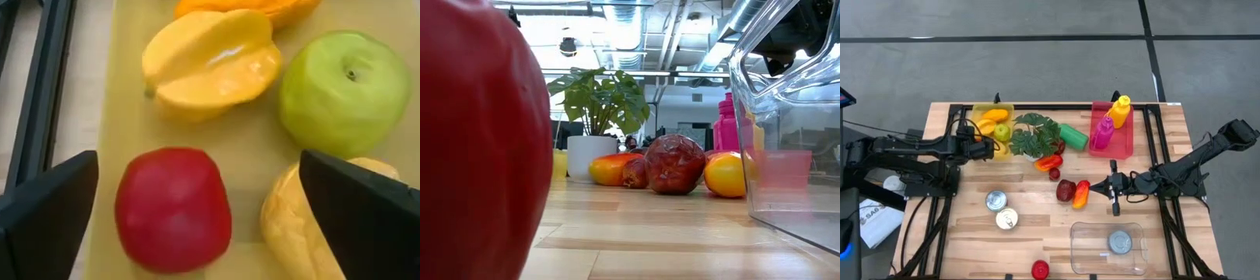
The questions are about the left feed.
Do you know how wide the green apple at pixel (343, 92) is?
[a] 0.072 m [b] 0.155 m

a

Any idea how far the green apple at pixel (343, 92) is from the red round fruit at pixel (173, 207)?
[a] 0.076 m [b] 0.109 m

b

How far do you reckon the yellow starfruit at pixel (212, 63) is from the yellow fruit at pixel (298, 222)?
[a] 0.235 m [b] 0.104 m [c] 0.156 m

b

